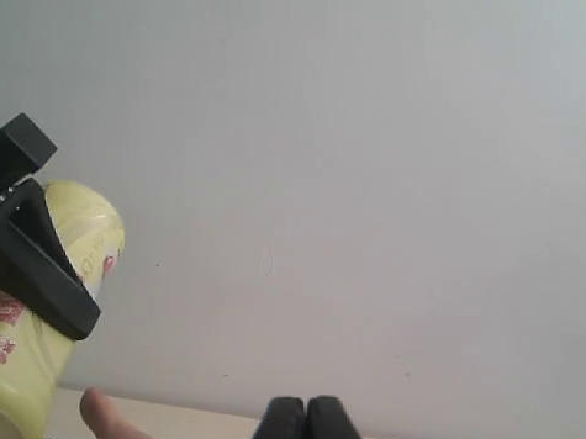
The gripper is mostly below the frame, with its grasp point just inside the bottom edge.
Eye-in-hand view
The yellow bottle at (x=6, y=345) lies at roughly 242 mm from the camera.
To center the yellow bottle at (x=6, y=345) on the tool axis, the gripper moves 114 mm left and 40 mm down.
